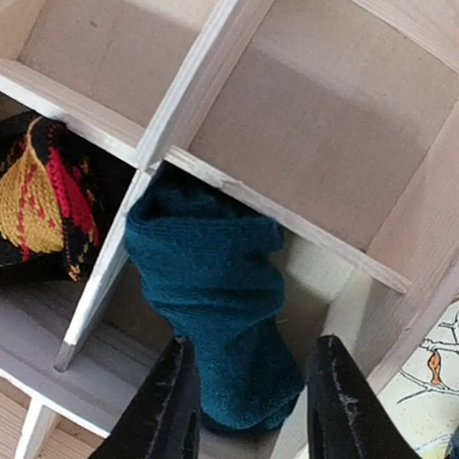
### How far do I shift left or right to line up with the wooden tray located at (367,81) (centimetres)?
4 centimetres right.

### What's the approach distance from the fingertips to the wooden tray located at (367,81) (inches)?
Around 3 inches.

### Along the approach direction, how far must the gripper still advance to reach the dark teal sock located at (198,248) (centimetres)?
Around 2 centimetres.

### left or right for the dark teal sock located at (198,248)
Left.

